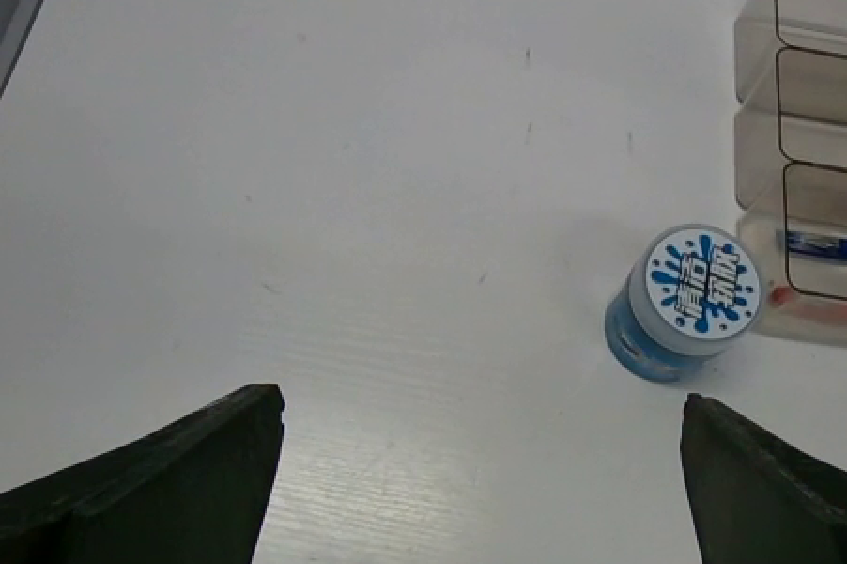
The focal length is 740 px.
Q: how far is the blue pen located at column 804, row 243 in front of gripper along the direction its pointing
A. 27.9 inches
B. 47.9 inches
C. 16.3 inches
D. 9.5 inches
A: D
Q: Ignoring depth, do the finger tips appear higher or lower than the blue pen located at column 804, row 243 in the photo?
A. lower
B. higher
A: A
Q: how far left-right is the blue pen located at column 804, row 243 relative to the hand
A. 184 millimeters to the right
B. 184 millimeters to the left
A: A
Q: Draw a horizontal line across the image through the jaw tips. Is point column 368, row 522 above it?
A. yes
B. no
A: B
